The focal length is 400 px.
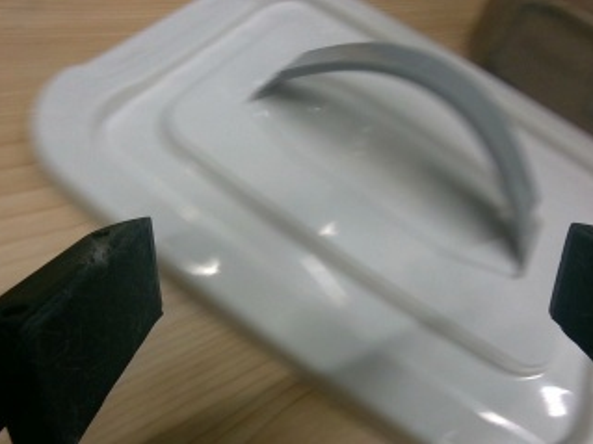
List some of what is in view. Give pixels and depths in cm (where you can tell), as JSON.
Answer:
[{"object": "white lid", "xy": [333, 229], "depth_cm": 15.5}, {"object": "arched handle", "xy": [465, 93]}]

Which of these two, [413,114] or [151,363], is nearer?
[151,363]

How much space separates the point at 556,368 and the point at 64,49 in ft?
0.769

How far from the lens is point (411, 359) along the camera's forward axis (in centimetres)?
13.6

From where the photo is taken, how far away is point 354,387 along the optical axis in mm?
129

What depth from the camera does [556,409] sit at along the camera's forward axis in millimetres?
132

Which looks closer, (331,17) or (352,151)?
(352,151)

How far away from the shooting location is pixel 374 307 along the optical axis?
143mm

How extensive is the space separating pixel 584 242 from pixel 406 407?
8.0 centimetres

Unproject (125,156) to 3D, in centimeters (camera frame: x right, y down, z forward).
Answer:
(-6.4, -2.5, 15.5)

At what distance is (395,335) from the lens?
0.139 m

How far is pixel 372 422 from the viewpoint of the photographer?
0.409 ft

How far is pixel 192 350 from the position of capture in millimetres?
126

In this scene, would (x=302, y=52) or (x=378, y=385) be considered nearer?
(x=378, y=385)

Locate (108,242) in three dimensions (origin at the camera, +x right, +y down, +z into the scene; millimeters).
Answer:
(-33, 4, 74)

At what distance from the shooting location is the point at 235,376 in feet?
0.409

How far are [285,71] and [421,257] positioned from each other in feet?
0.340

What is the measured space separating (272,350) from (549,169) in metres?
0.160
